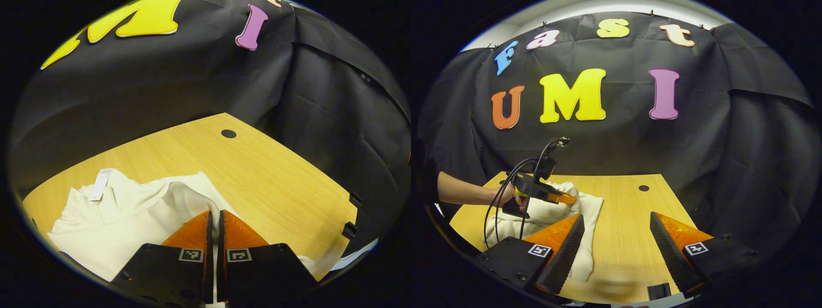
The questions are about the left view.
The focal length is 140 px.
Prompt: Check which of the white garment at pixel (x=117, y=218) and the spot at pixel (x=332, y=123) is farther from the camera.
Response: the spot at pixel (x=332, y=123)

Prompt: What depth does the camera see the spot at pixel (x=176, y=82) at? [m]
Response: 0.31 m

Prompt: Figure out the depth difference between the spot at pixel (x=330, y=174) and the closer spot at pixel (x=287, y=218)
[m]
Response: 0.48 m

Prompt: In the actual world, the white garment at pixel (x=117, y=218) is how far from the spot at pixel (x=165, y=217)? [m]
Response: 0.10 m

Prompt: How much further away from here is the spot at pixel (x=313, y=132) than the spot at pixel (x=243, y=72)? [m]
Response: 0.23 m

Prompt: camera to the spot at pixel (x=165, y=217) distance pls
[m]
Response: 0.19 m

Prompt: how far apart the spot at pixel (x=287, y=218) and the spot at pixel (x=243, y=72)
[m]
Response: 0.54 m

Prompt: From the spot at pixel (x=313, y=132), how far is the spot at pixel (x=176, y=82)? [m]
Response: 0.81 m

